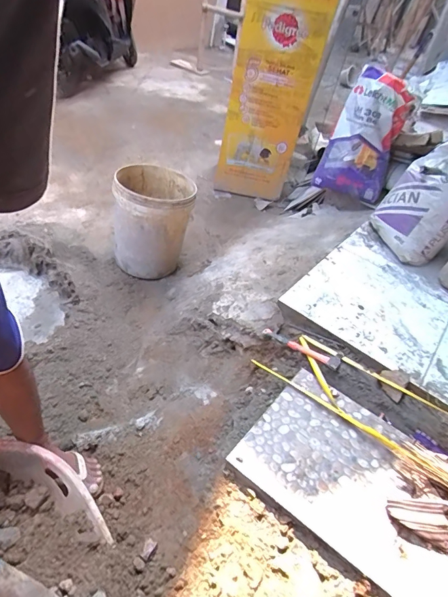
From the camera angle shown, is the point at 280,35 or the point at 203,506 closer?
the point at 203,506

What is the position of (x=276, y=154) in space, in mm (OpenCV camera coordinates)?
(310, -850, 2300)

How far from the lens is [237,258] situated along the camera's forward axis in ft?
5.82

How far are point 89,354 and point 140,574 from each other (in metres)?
0.65

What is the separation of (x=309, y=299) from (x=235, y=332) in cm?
29.3

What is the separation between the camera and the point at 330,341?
1.29 m

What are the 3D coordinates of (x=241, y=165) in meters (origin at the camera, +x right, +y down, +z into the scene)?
(0.109, -0.807, 2.371)

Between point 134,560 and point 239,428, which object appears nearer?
point 134,560

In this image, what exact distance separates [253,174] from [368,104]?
747mm

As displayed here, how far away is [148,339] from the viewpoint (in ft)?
4.70

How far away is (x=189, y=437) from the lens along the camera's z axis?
109.2 centimetres

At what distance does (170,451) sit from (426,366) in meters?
0.85

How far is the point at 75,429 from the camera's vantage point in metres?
1.13

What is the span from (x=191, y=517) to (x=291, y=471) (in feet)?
0.87

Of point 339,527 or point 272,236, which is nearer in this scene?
point 339,527

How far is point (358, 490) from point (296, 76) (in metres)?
1.96

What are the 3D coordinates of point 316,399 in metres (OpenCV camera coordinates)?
(0.277, 0.301, 1.166)

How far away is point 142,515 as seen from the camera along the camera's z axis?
93.9 centimetres

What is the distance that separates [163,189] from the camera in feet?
5.62

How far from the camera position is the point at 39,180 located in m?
0.33

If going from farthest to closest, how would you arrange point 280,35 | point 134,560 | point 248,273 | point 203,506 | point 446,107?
1. point 446,107
2. point 280,35
3. point 248,273
4. point 203,506
5. point 134,560

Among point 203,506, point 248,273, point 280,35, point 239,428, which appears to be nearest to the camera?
point 203,506

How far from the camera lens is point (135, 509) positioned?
955 millimetres
